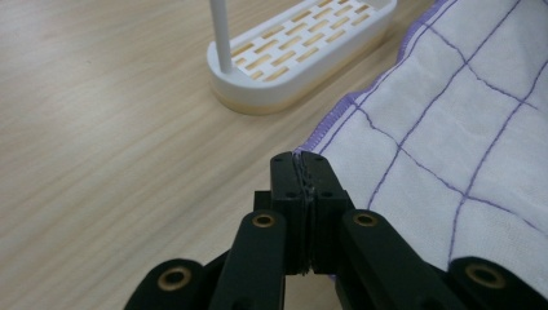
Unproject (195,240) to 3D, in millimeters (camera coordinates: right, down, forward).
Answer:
(-39, 43, 141)

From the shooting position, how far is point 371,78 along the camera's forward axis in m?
0.205

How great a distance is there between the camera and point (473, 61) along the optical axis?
7.81 inches

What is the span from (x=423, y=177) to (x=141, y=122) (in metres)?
0.170

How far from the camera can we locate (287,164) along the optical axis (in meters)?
0.098

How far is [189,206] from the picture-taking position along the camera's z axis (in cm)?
15.1

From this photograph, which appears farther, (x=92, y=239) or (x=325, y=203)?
(x=92, y=239)

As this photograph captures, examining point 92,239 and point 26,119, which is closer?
point 92,239

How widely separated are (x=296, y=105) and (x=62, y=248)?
0.503ft

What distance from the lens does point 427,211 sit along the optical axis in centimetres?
13.1

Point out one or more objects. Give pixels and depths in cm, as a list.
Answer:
- cloth (453,129): 17.2 cm

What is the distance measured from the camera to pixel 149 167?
16.3cm

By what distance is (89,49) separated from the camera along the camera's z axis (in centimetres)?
21.8

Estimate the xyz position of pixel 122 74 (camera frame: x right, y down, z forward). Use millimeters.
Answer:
(-111, -59, 204)

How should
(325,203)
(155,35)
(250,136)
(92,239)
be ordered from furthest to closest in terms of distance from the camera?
(155,35), (250,136), (92,239), (325,203)

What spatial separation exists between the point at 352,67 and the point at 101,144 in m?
0.179

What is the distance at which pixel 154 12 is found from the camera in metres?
0.247

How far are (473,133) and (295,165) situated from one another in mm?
137
